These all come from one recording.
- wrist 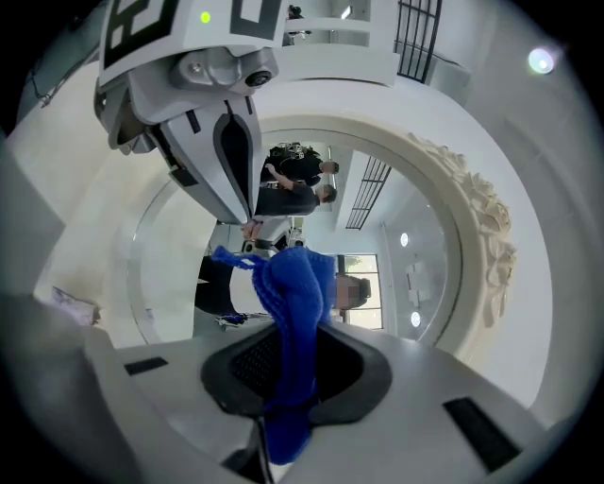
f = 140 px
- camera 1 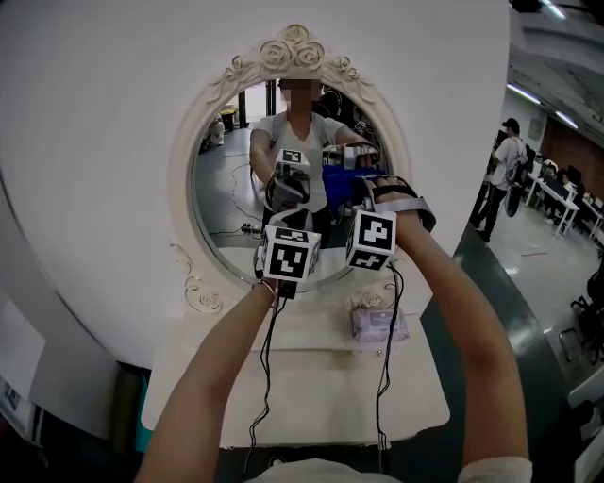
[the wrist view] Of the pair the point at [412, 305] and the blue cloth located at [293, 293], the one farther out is the point at [412, 305].
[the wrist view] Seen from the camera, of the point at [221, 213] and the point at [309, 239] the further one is the point at [309, 239].
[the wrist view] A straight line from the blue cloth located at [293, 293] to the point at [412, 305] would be 6.42 m long.
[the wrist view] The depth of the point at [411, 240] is 4.76 m.
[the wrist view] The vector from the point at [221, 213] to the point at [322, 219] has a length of 6.64 m.
